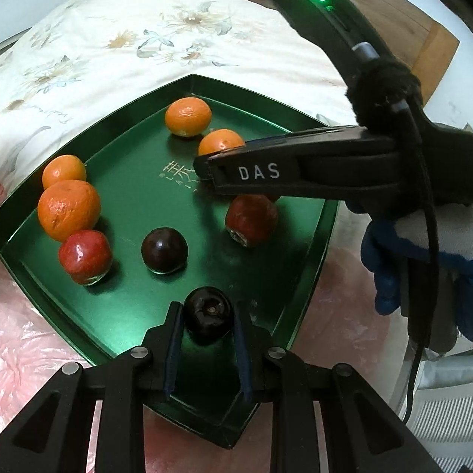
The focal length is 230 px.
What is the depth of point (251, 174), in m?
0.084
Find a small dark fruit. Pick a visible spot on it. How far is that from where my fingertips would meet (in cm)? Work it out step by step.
Where the fingertips would meet: pixel (205, 309), depth ≈ 13.1 cm
Small dark fruit: pixel (163, 248), depth ≈ 12.7 cm
Forward = object depth - fingertip depth = 12.7 - 13.1 = -0.4 cm
Right of the fingertips ≈ -2.3 cm
Down from the fingertips ≈ -3.6 cm
Total distance = √(forward² + right² + down²) = √((-0.4)² + (-2.3)² + (-3.6)²) = 4.3 cm
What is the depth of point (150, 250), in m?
0.127
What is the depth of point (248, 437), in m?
0.098
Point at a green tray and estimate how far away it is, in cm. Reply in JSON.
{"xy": [139, 166], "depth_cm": 18.6}
